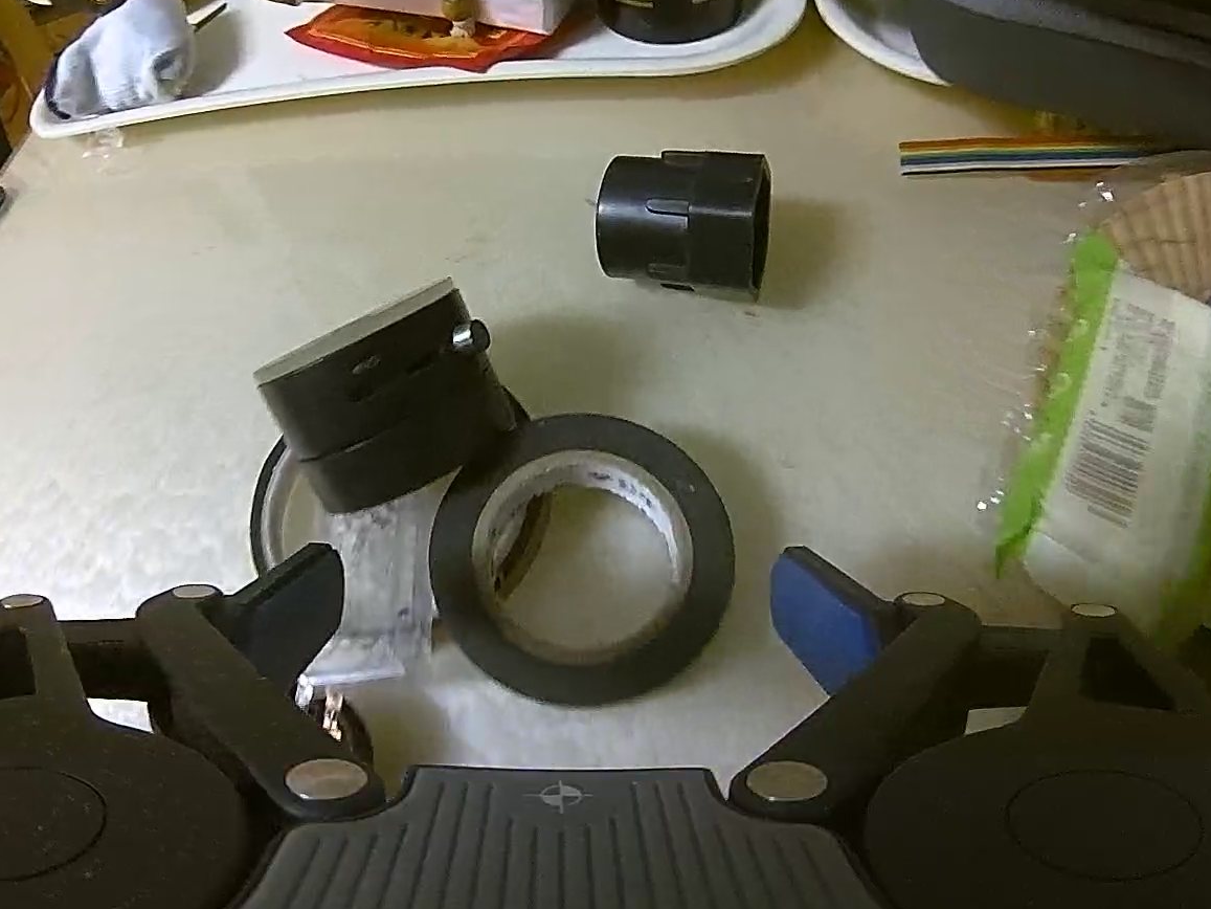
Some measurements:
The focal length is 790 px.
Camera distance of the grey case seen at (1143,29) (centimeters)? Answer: 17.5
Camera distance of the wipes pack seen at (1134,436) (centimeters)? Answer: 15.0
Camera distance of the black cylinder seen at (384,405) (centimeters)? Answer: 18.4
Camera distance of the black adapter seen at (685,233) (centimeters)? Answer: 21.4
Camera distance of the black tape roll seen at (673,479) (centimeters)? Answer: 18.9
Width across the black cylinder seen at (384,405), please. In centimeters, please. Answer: 5.5
